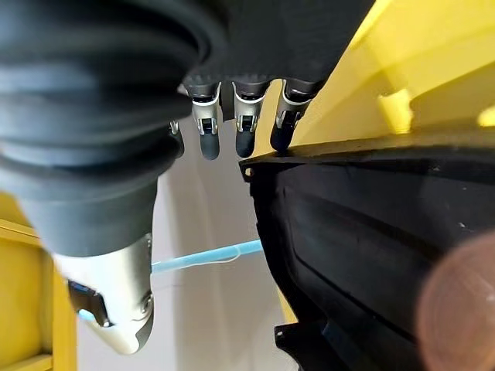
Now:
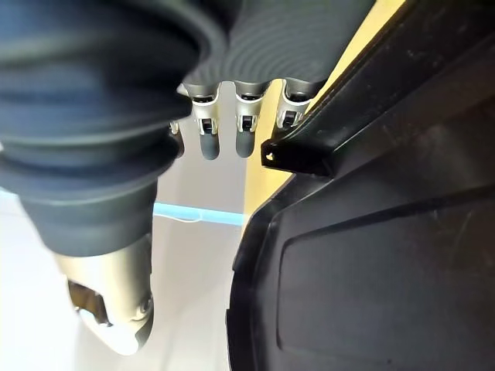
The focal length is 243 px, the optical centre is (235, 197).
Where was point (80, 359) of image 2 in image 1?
out of view
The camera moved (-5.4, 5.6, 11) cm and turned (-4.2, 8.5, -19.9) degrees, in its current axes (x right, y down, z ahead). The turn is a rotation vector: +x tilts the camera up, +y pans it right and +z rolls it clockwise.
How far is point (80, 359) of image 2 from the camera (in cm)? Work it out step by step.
In image 1: out of view, so can't triangulate
Estimated depth ≈ 52.6 cm
